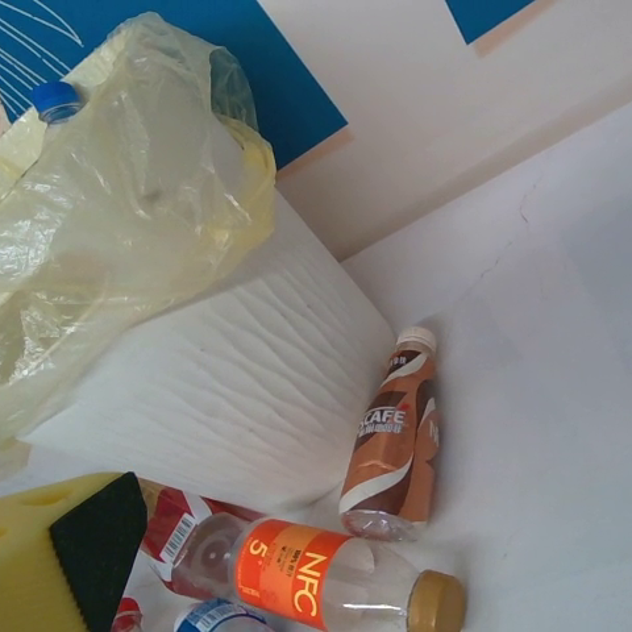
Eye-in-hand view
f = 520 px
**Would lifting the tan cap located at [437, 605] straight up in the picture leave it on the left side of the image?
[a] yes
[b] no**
[b]

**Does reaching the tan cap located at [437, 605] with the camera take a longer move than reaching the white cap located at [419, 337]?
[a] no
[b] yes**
[a]

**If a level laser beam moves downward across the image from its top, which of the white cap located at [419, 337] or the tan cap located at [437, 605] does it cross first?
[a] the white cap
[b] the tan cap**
[a]

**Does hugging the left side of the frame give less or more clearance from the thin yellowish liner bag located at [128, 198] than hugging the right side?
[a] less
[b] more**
[a]

